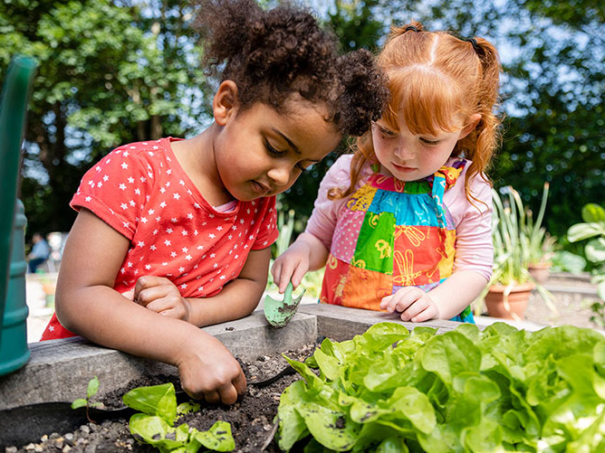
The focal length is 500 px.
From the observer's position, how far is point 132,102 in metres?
11.3

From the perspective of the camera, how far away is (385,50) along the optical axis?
1.69 m

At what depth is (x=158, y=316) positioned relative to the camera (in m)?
1.05

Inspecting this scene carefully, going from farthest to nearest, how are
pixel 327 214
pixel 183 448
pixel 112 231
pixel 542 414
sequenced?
pixel 327 214, pixel 112 231, pixel 183 448, pixel 542 414

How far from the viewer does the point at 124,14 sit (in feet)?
33.7

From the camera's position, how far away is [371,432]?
0.74 metres

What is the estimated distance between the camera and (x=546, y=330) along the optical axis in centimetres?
80

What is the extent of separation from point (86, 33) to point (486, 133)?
34.4ft

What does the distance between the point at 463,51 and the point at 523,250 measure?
2.96 meters

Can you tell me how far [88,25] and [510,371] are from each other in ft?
36.8

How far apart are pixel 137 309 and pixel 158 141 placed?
516mm

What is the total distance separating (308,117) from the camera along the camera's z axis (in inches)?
44.9

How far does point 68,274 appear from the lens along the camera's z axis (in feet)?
3.55

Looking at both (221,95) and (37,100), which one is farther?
(37,100)

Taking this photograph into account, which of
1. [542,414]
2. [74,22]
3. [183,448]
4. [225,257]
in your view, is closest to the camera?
[542,414]

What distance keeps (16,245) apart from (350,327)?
880mm

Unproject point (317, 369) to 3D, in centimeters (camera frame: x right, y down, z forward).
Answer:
(4, 34, 120)

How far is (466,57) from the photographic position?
1.58 meters

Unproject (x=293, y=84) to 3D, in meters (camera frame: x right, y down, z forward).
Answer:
(-0.02, -0.32, 1.15)

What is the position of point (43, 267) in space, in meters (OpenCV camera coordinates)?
(-5.75, 0.90, 11.41)

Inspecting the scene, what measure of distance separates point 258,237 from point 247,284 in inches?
5.5

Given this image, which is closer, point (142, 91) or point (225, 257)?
point (225, 257)

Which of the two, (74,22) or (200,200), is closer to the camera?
(200,200)
